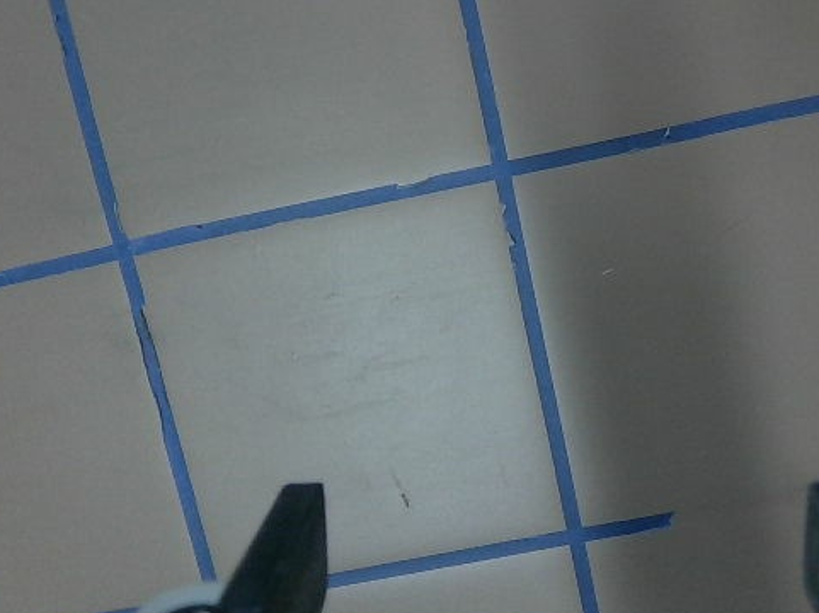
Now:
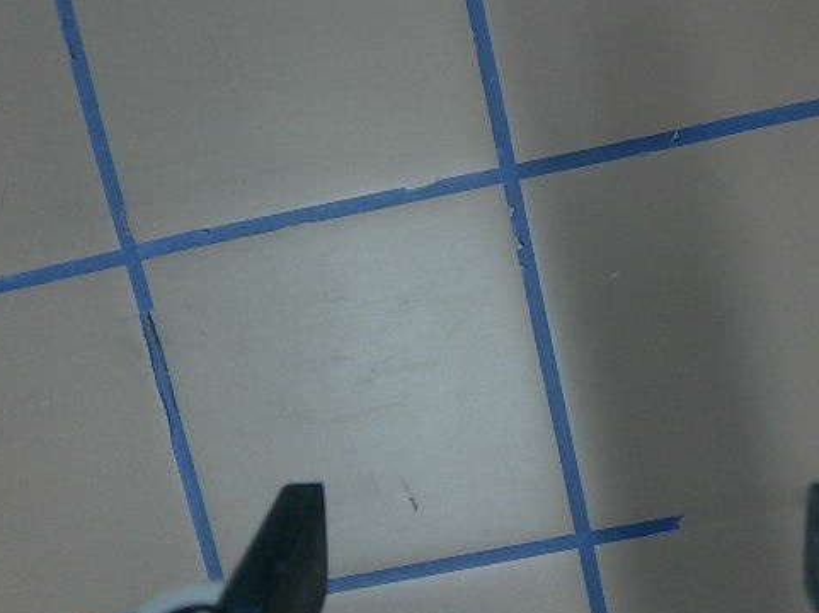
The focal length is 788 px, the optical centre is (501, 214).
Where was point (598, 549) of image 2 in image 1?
[589, 545]
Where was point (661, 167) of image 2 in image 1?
[653, 164]
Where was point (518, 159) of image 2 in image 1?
[510, 155]
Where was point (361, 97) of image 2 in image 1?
[354, 94]
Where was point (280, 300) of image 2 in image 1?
[271, 296]
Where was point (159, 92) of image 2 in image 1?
[151, 88]
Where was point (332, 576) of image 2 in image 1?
[329, 575]
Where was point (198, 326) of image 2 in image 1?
[190, 322]
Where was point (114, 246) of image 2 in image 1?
[106, 241]
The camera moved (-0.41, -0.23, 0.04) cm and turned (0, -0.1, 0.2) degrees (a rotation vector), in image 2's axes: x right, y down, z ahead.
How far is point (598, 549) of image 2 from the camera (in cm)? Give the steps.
In image 1: (589, 545)
Lens distortion: small
With the camera's turn undone = (589, 545) rotated by (0, 0.1, -0.2) degrees = (592, 545)
Shift in x = 592 - 598 = -6 px, too small to triangulate
Depth ≈ 50.8 cm
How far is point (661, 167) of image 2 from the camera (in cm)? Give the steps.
In image 1: (653, 164)
Lens distortion: small
With the camera's turn undone = (653, 164) rotated by (0, 0.1, -0.2) degrees = (654, 163)
Shift in x = 654 - 661 = -7 px, too small to triangulate
Depth ≈ 47.7 cm
